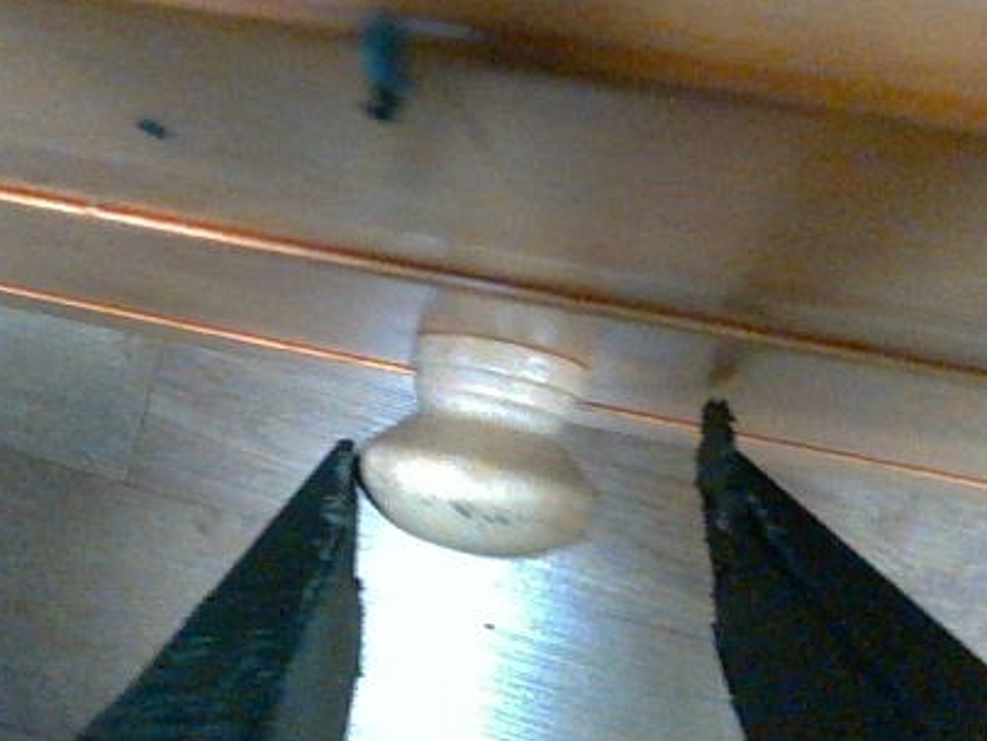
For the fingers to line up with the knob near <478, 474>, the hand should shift 0.4 cm left.
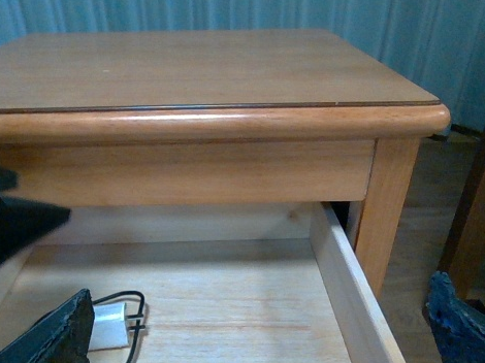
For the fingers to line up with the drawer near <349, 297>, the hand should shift 10.3 cm right.
